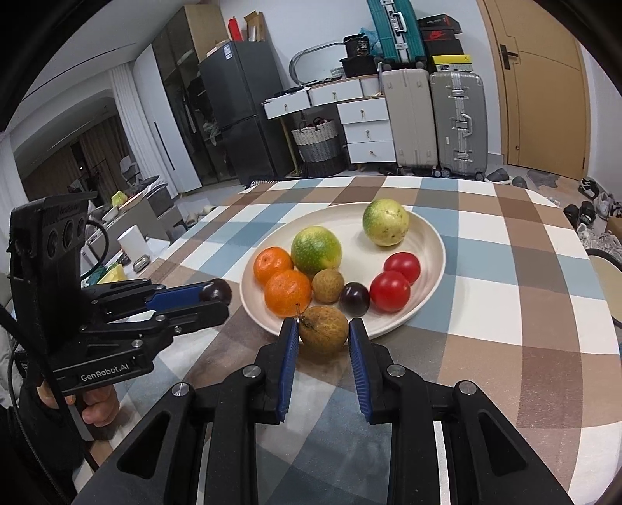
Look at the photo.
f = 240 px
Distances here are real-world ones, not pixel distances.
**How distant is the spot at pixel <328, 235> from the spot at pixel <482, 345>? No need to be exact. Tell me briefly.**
I'd say 16 cm.

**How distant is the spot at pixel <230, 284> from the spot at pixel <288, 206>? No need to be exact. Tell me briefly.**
~19 cm

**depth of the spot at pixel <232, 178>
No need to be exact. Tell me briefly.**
Maybe 239 cm.

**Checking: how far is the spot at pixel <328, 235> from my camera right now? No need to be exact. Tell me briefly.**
Approximately 21 cm.

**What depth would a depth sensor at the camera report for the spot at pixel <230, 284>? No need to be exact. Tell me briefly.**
It's roughly 28 cm from the lens.

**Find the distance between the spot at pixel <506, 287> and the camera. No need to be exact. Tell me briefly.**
I'd estimate 17 cm.

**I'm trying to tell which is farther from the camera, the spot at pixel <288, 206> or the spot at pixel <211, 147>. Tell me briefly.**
The spot at pixel <211, 147> is farther.

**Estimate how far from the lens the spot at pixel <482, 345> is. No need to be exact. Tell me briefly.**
Its depth is about 14 cm.

